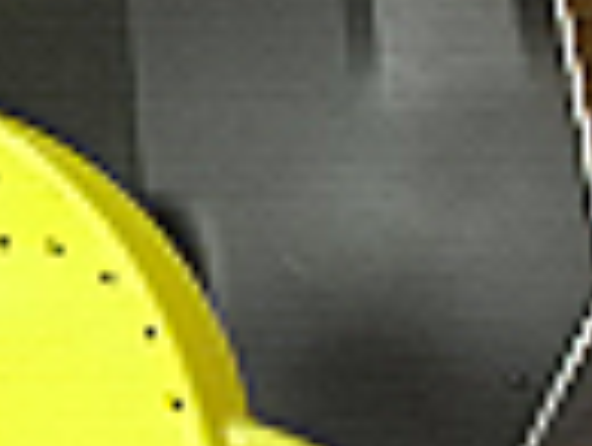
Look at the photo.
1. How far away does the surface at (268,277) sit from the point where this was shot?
The distance from the camera to the surface at (268,277) is 0.449 meters.
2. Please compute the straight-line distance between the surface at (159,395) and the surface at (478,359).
The distance of the surface at (159,395) from the surface at (478,359) is about 0.280 meters.
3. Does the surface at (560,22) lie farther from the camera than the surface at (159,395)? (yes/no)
Yes
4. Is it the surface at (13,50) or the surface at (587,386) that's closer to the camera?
Between the surface at (13,50) and the surface at (587,386), the one closer to the camera is the surface at (587,386).
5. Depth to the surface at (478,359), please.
From the viewpoint of this photo, the surface at (478,359) is 0.420 meters away.
